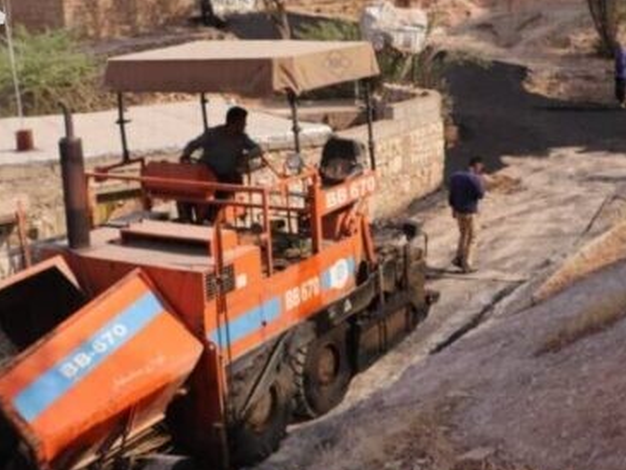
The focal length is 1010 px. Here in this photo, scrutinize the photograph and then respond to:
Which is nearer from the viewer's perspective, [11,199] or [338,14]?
[11,199]

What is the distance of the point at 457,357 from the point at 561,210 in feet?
23.3

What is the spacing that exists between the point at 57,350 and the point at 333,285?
279 cm

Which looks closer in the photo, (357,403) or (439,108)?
(357,403)

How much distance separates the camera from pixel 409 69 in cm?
1895

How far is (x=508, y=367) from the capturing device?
652 cm

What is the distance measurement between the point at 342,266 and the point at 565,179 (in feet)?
28.9

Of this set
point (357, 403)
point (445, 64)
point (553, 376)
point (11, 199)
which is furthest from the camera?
point (445, 64)

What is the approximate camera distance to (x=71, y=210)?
22.1 feet

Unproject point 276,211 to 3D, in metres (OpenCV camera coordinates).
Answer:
(-0.28, -0.18, 7.96)

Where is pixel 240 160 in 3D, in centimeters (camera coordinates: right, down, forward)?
(-56, -58, 785)

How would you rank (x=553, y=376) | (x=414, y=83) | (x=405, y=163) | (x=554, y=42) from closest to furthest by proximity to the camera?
(x=553, y=376), (x=405, y=163), (x=414, y=83), (x=554, y=42)

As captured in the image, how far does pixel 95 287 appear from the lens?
22.0 ft

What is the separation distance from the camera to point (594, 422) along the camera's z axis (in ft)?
16.7

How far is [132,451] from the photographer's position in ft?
20.6

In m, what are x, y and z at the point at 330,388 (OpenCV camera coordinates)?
(0.13, 1.20, 7.88)

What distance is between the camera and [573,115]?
20.5 metres

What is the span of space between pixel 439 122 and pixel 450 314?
6.82 metres

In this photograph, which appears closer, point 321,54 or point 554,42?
point 321,54

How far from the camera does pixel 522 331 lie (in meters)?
7.55

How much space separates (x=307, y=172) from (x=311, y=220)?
36 centimetres

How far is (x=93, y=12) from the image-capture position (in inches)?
1046

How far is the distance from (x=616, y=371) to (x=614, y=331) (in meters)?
0.78
